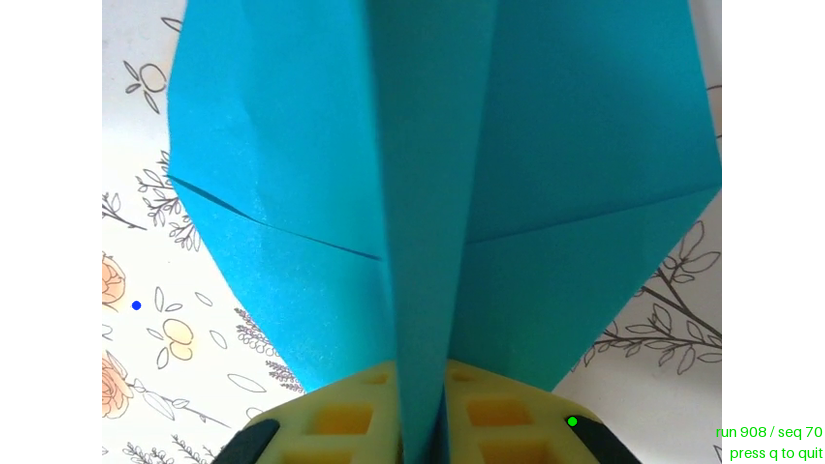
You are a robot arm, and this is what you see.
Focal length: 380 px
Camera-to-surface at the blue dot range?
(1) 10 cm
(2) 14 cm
(1) 10 cm
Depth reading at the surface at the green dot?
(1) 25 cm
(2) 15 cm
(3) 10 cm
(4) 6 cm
(4) 6 cm
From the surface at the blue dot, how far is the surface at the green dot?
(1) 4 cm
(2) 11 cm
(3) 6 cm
(2) 11 cm
